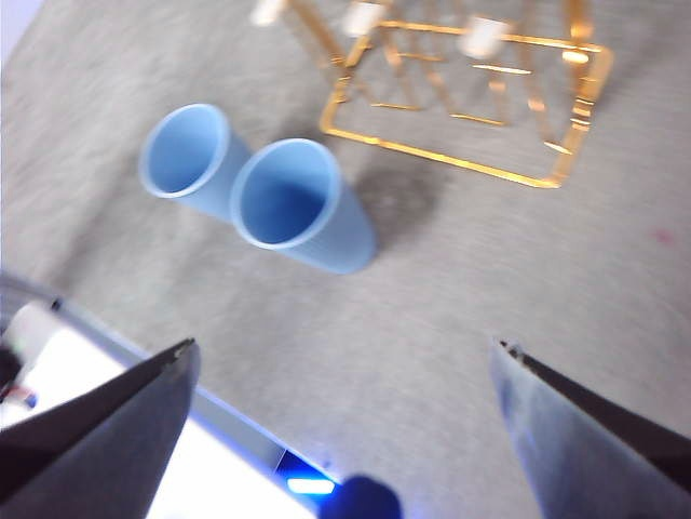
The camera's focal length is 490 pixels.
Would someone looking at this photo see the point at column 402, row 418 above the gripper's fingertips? no
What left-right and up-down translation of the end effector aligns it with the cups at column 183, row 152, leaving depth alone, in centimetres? 15.1 left / 0.3 up
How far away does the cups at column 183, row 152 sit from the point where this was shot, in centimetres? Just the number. 43.2
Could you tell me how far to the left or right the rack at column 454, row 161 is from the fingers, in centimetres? 8.5 right
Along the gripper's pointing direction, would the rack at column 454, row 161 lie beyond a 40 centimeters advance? no
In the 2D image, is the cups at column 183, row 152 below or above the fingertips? above
